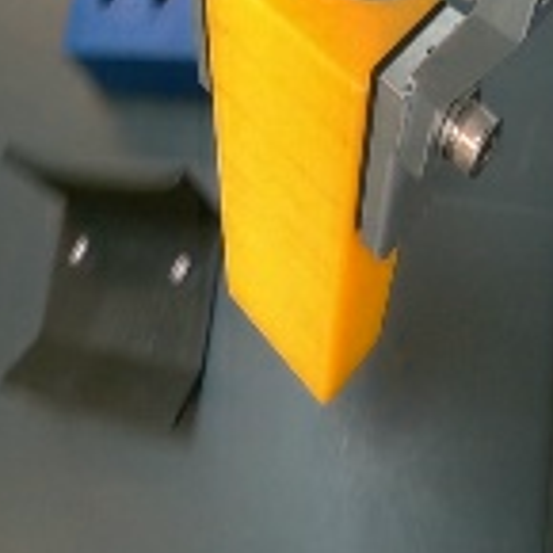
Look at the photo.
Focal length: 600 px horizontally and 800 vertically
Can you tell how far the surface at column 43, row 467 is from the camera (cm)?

40

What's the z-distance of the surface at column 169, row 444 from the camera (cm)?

38

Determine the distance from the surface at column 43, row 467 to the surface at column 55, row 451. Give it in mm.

11

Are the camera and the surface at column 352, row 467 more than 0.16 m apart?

Yes.

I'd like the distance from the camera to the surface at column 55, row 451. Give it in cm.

40

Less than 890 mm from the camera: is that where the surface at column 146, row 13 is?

Yes.

